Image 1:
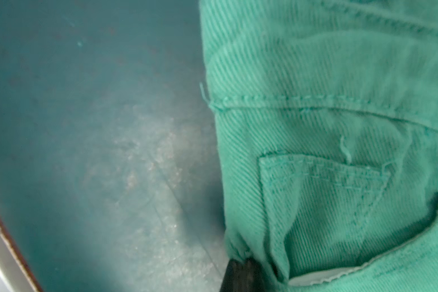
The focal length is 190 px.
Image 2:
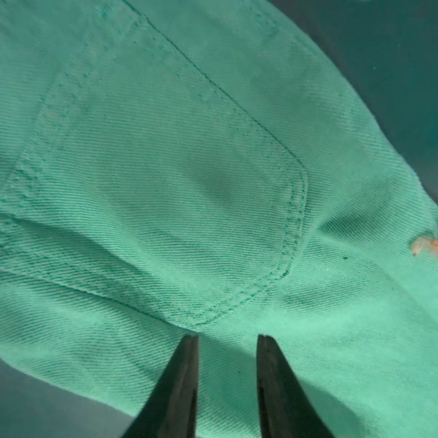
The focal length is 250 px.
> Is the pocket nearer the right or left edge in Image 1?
Right.
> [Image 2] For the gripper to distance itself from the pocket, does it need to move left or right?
Right.
